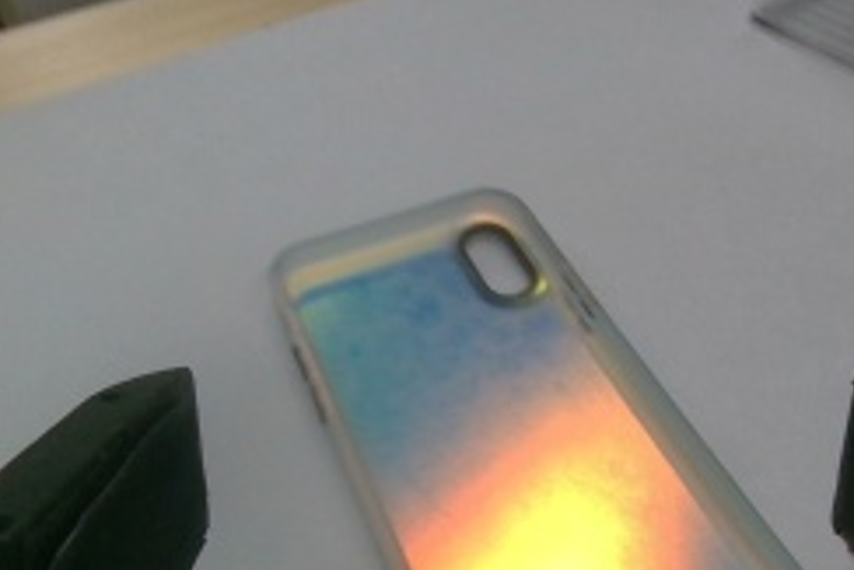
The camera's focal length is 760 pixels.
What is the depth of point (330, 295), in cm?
20.2
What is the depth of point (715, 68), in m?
0.28
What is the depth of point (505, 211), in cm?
22.6
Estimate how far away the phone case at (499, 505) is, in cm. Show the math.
True size ≈ 7.8 cm
Endpoints: (385, 558), (684, 420)
Size in the image = √((684 - 385)² + (558 - 420)²) = 329 px
Depth = focal length · true size / size in the image = 760 · 7.8 / 329 = 18.0 cm
